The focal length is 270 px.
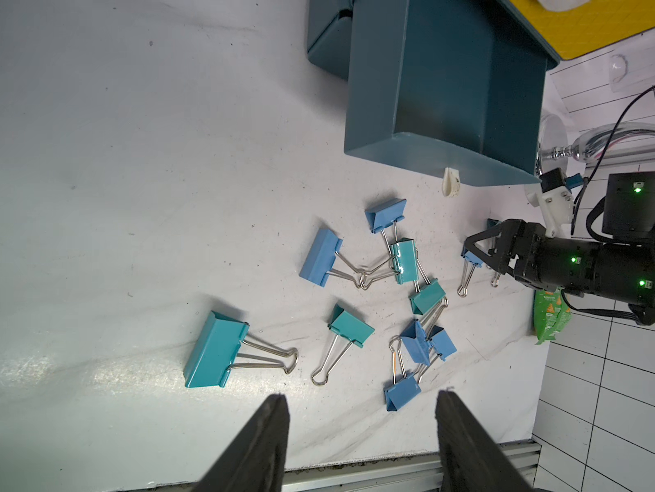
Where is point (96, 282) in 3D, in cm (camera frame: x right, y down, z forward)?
(-15.8, 2.4, 20.8)

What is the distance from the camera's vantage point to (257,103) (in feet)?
0.83

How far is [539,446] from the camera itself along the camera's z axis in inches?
24.68

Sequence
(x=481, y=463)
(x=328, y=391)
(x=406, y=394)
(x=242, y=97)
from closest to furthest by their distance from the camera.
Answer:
(x=481, y=463) → (x=242, y=97) → (x=328, y=391) → (x=406, y=394)

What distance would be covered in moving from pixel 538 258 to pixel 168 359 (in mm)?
373

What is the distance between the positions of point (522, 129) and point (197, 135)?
0.978ft

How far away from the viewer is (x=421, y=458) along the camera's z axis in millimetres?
401

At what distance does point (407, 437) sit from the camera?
0.38 m

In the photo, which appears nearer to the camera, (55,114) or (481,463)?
(481,463)

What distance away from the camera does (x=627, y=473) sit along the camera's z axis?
1.673 ft

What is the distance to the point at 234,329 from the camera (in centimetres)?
23.9

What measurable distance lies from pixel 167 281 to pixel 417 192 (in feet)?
0.96

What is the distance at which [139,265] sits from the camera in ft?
0.72

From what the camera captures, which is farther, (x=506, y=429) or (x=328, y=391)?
(x=506, y=429)

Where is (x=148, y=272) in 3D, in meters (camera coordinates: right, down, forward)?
(-0.133, 0.019, 0.222)

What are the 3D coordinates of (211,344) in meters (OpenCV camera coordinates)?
(-0.090, 0.073, 0.228)

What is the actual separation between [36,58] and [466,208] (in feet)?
1.51

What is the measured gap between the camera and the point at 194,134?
0.23 meters

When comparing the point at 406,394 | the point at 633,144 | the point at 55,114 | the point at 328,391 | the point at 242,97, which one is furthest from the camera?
the point at 633,144

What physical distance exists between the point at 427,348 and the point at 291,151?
0.995ft

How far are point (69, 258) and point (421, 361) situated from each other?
370mm

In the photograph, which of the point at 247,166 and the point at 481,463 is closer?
the point at 481,463

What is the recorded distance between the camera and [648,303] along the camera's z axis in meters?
0.21
